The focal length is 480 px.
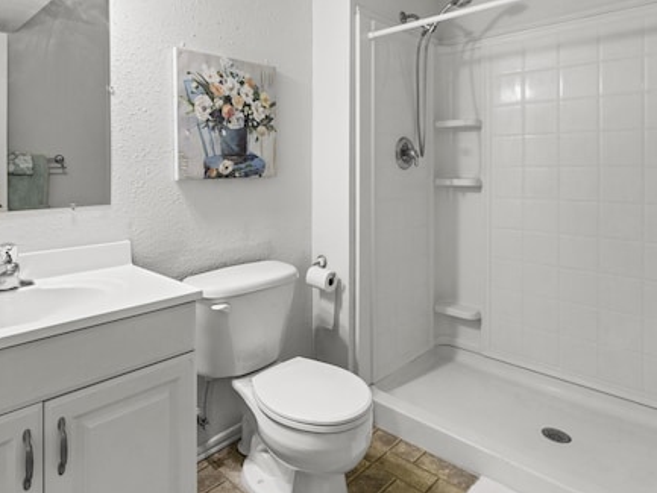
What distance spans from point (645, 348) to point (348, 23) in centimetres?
197

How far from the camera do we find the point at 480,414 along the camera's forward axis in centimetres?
222

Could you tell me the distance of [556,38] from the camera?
2369mm

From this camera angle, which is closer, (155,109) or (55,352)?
(55,352)

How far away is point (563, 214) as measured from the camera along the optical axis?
2.42 meters

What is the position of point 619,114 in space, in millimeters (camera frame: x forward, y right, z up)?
(2227, 1301, 591)

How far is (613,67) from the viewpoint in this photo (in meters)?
2.23

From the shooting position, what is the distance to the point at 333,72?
86.9 inches

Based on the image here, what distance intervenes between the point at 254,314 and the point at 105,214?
0.62 m

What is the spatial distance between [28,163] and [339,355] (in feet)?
5.03

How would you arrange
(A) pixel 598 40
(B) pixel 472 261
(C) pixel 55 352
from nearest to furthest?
(C) pixel 55 352 → (A) pixel 598 40 → (B) pixel 472 261

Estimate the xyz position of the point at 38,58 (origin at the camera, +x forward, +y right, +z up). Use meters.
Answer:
(1.41, -0.88, 0.57)

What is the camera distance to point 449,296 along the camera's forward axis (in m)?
2.87

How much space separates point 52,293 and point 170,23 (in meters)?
1.04

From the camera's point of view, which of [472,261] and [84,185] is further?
[472,261]

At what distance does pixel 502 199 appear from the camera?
2.62 metres

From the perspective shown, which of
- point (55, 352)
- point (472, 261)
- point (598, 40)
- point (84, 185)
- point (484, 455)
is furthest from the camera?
point (472, 261)

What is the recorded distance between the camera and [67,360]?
3.49 feet

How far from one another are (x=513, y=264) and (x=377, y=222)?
819 millimetres

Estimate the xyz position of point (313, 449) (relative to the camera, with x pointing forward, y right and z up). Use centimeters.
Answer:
(145, -5, -62)

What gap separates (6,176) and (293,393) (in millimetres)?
1101

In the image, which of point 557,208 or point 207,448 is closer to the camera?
point 207,448

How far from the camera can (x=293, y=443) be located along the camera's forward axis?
1468mm
